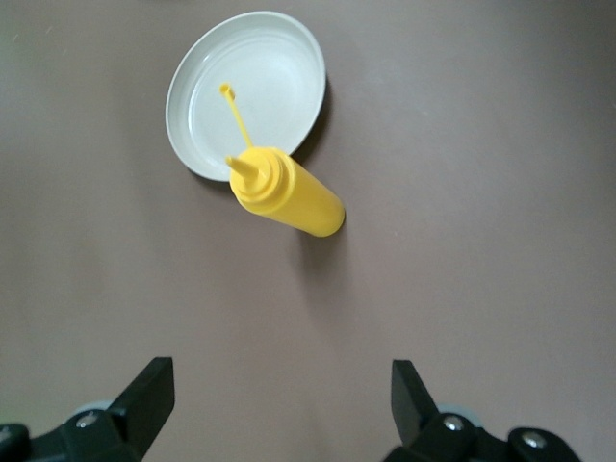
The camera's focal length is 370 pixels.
Please tell me whether the point at x=66, y=44 or the point at x=534, y=104 is farther from the camera.
the point at x=66, y=44

Which lies at a shorter distance from the camera: the point at x=106, y=435 or the point at x=359, y=332?
the point at x=106, y=435

what depth is the point at x=264, y=151 at
23.8 cm

Depth of the point at x=81, y=266 from the viewer?
47.1 cm

camera to the point at x=519, y=64 distance pls
34.0 cm

